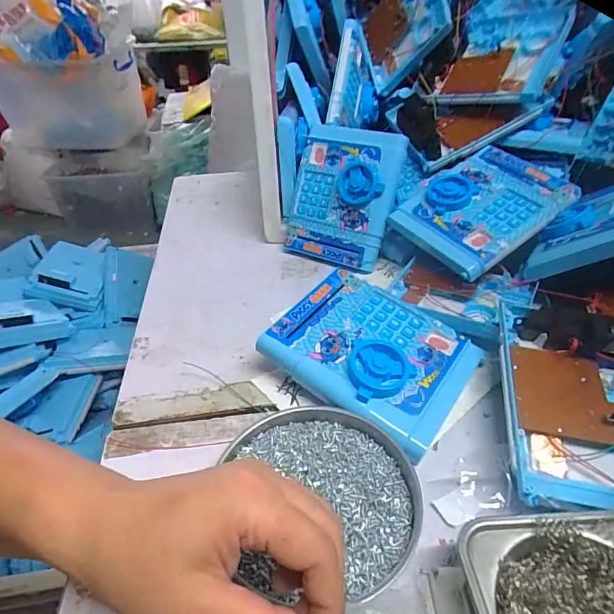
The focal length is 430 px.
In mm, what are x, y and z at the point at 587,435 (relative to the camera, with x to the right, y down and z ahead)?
(198, 91, 302)

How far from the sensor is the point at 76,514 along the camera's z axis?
193 millimetres

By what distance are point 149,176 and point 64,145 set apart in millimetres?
478

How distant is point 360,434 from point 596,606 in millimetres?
163

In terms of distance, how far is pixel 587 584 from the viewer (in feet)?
0.73

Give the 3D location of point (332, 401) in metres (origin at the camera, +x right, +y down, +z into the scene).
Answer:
(0.020, 0.075, 0.339)

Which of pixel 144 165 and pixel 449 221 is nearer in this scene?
pixel 449 221

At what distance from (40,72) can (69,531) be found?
2225mm

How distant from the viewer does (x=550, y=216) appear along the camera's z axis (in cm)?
44.8

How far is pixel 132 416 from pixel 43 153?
2.32 metres

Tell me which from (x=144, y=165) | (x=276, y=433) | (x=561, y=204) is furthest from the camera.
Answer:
(x=144, y=165)

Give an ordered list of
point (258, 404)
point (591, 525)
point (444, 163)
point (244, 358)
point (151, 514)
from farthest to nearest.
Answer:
point (444, 163) → point (244, 358) → point (258, 404) → point (591, 525) → point (151, 514)

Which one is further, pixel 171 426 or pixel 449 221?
pixel 449 221

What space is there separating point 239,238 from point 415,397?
1.251 feet

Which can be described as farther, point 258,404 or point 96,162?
point 96,162

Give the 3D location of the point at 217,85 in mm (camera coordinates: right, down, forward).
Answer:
(-384, -951, 1841)

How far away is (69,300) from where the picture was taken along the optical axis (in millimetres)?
819

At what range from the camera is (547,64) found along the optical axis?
51.2cm

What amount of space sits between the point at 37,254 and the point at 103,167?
4.380ft

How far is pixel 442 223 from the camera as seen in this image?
470 millimetres

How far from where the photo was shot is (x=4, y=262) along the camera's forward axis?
1094 mm

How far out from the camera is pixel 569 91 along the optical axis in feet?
1.91

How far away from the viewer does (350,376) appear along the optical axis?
0.34 metres
